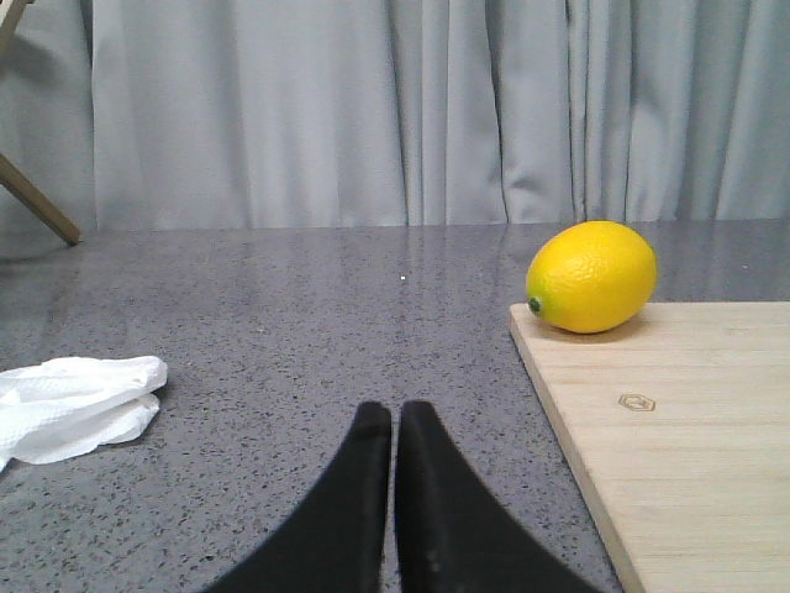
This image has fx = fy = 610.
Operator: When a scanner sweeps this picture from top to bottom, does it reach the tissue earlier than the yellow lemon? Answer in JSON.
Robot: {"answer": "no"}
Operator: Suppose the wooden board seen at (668, 407) gets bumped leftward in the photo. Does that move it toward the centre? Answer in JSON.
Robot: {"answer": "yes"}
Operator: Nudging the tissue sideways with fingers on its left side in the camera's view: away from the gripper or toward the gripper? Answer in JSON.
Robot: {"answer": "toward the gripper"}
Operator: If this shot were printed on clear film and looked at from the back, would the yellow lemon appear on the right or left of the tissue? Answer in JSON.
Robot: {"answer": "left"}
Operator: Would the left arm have the shorter reach to the yellow lemon, if arms stood at the photo's left and right edges? Answer in JSON.
Robot: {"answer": "no"}
